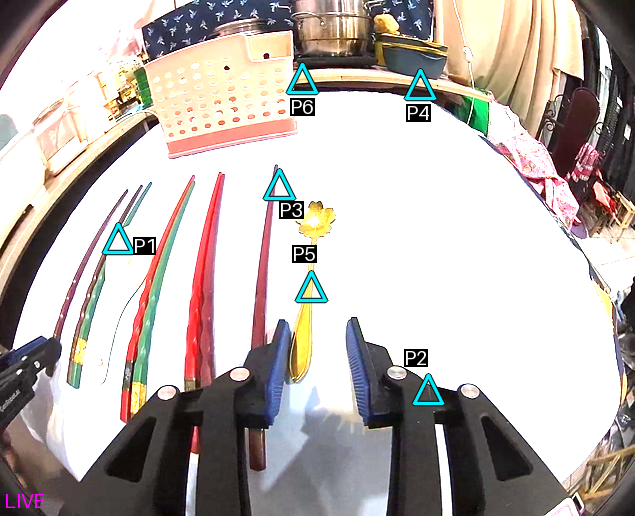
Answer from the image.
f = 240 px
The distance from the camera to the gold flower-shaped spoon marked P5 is 6in.
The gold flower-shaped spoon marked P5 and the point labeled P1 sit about 6in from each other.
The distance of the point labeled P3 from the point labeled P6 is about 21in.
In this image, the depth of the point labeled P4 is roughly 20in.
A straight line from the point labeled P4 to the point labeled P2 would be 30in long.
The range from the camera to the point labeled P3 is 8in.
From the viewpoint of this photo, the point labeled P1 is 5in away.
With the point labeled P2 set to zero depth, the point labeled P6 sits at 18in.
